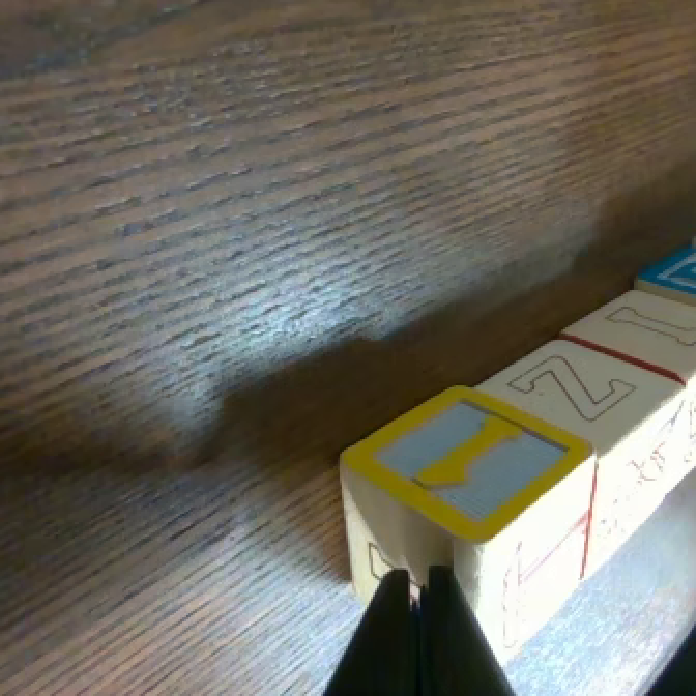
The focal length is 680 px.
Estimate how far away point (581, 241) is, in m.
0.134
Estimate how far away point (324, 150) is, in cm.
8.4
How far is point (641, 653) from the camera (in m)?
0.268
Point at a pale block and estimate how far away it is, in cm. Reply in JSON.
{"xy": [467, 479], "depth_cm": 9.7}
